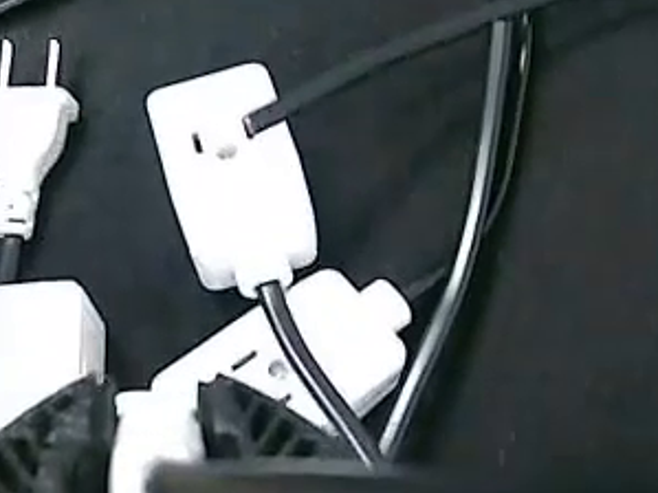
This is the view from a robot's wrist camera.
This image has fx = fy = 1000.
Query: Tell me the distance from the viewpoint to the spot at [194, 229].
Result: Somewhere near 217 millimetres.
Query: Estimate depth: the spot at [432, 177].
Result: Close to 242 millimetres.
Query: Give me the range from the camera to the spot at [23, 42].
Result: I'd estimate 265 millimetres.
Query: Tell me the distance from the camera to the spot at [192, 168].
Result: Close to 223 millimetres.
